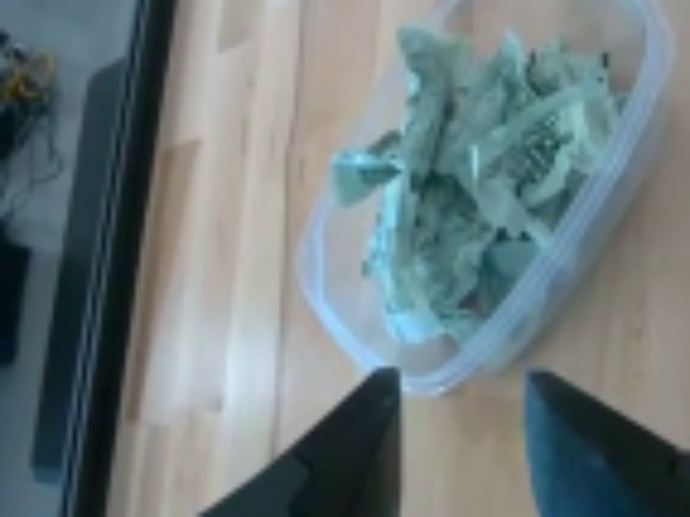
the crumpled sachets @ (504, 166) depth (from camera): 200 millimetres
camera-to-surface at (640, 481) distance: 63 millimetres
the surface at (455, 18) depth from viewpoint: 282 millimetres
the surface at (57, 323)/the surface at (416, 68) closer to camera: the surface at (416, 68)
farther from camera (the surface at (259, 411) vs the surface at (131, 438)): the surface at (131, 438)
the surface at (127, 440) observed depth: 375 millimetres
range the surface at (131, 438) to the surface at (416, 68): 273 millimetres
